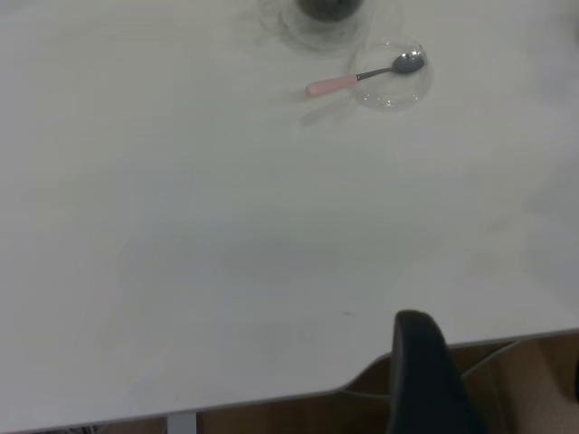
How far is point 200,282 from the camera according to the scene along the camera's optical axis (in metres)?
0.49

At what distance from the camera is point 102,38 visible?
0.61 meters

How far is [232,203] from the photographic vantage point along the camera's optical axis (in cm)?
52.3

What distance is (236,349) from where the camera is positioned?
1.533 ft

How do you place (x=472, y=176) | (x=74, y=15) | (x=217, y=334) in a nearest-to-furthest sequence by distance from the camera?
1. (x=217, y=334)
2. (x=472, y=176)
3. (x=74, y=15)

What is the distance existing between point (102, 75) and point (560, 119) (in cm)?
46.9

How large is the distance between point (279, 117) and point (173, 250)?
0.17 m

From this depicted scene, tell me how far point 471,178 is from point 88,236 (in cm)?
36.2

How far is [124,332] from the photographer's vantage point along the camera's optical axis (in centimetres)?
47.5

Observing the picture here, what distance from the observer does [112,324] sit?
47.7 cm

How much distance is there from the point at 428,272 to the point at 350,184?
0.362 ft

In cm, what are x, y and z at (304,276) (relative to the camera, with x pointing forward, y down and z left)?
(49.2, 4.7, -0.8)

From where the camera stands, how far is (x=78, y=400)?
0.45 m

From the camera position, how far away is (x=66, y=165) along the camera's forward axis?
54.3cm

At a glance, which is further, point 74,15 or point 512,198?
point 74,15

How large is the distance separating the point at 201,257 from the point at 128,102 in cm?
19.1

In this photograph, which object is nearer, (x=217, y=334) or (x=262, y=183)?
(x=217, y=334)

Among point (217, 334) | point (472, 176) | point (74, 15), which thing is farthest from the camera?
point (74, 15)

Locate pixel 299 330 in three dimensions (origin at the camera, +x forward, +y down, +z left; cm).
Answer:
(47.3, 9.1, -0.4)

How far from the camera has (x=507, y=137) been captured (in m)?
0.55

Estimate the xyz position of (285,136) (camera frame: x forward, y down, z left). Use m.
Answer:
(0.554, -0.088, 0.010)

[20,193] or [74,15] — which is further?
[74,15]

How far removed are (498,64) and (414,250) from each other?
0.765 ft
